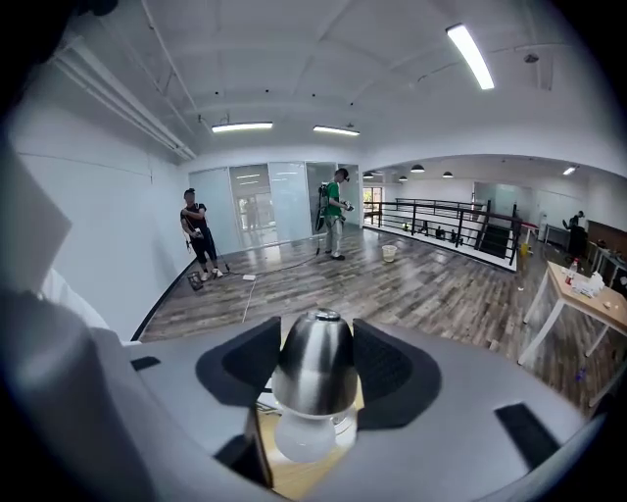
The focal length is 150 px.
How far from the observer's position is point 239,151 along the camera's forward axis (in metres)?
3.50

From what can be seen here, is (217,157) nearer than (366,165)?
Yes

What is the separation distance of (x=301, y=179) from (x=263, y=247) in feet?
7.99

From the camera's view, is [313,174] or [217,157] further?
[313,174]

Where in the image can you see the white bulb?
(307, 437)

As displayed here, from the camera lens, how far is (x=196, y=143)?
9.678ft

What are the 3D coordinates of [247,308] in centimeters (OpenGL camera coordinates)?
(-87.8, -79.4, -176.0)

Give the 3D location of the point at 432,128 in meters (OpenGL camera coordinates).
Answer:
(2.784, 2.805, -2.367)

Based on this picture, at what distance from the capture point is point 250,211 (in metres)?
4.11

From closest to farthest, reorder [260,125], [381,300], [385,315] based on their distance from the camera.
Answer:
[385,315], [381,300], [260,125]

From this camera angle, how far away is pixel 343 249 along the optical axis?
11.490ft

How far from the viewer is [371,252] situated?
10.364 feet

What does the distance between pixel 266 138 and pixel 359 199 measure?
145.03 inches

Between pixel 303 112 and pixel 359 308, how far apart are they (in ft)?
15.34

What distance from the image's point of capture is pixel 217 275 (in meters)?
2.63

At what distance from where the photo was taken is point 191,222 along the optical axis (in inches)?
84.99

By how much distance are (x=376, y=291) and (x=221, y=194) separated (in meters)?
4.45

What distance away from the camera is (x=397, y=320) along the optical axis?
1.37 metres
